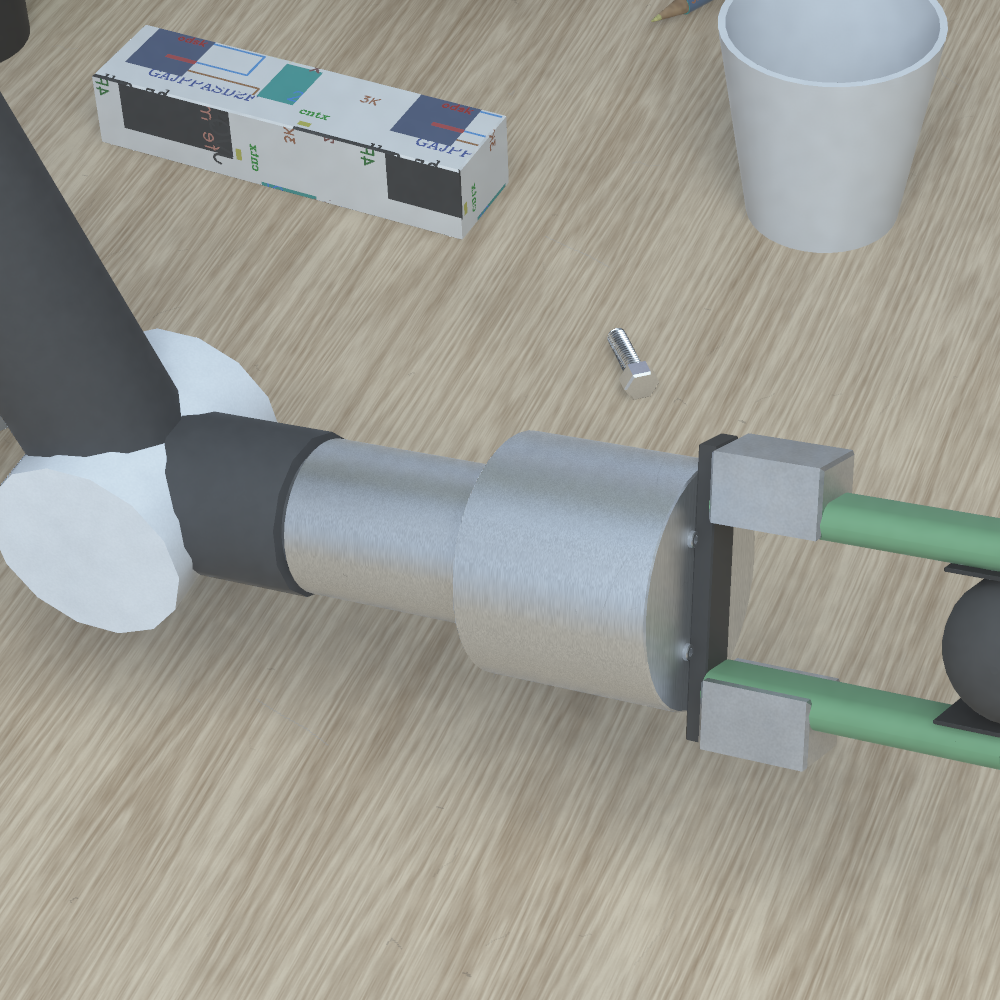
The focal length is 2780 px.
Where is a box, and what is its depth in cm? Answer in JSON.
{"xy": [303, 130], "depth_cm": 114.9}
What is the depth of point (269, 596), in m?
0.99
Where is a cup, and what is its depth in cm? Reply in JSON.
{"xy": [822, 134], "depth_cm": 108.3}
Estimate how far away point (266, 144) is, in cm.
116.3
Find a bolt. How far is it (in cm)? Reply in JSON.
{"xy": [632, 366], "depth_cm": 106.4}
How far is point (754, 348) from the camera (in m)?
1.09
